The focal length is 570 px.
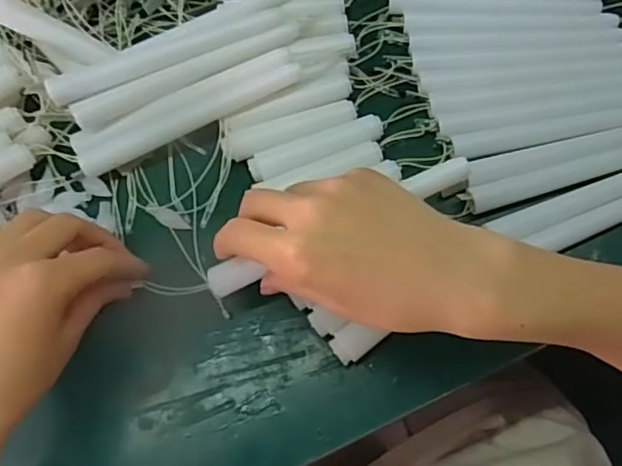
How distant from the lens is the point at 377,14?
1.299ft

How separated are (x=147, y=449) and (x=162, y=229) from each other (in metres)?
0.13

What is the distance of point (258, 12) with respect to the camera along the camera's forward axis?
374 mm

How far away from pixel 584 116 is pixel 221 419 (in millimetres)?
292

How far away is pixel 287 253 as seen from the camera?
245 millimetres

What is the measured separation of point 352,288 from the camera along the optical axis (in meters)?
0.25

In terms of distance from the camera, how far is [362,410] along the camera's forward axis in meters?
0.33

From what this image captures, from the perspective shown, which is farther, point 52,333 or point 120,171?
point 120,171

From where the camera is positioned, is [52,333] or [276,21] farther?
[276,21]

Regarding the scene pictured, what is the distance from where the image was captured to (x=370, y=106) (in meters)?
0.38

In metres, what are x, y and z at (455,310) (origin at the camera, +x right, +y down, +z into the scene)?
(0.062, 0.033, 0.242)

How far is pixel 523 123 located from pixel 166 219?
9.44 inches

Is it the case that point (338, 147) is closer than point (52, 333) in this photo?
No

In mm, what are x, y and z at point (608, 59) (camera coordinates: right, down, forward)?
(200, -117, 362)

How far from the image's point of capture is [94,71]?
368 mm

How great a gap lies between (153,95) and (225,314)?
147 mm

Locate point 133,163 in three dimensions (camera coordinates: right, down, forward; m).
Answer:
(-0.115, -0.047, 0.388)

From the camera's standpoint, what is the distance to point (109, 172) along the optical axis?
0.38 meters

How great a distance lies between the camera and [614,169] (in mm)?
345

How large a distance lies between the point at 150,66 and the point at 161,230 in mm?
105

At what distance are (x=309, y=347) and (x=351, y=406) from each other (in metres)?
0.04
